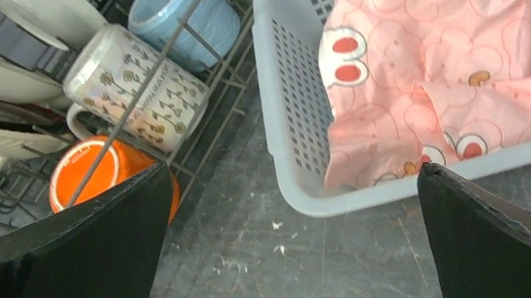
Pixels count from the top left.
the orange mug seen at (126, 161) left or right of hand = left
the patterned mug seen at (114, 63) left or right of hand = left
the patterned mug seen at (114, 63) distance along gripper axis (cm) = 21.3
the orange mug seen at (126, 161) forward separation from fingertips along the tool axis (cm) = 13.5
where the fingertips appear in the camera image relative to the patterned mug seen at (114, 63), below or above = below
